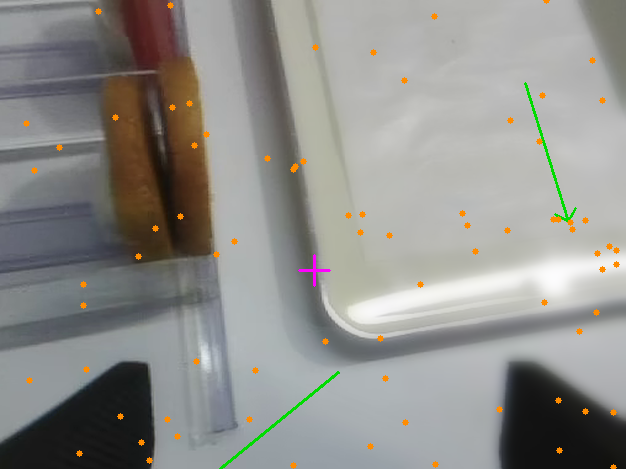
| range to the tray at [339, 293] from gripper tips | 226 millimetres |
